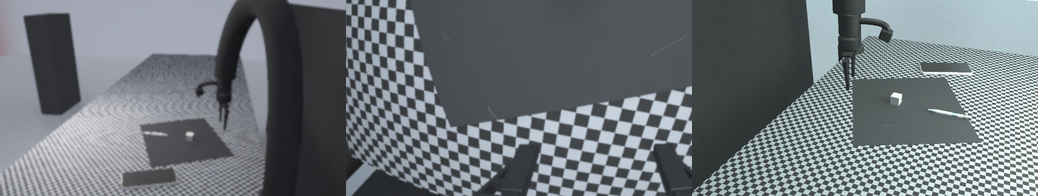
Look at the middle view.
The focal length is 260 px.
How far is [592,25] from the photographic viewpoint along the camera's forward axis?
15.1 centimetres

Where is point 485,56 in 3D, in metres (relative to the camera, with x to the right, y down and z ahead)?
(-0.024, -0.028, 0.179)

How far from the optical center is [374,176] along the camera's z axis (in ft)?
1.981

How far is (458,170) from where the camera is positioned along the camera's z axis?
232mm

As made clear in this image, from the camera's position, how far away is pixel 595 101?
170 mm

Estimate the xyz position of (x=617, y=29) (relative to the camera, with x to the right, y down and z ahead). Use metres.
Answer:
(0.059, -0.042, 0.147)

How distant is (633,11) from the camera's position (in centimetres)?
14.0

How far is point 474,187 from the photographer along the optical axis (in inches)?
9.30

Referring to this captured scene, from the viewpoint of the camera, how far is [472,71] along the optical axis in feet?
0.612

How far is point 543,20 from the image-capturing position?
15.9cm

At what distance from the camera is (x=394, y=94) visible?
21.9 centimetres
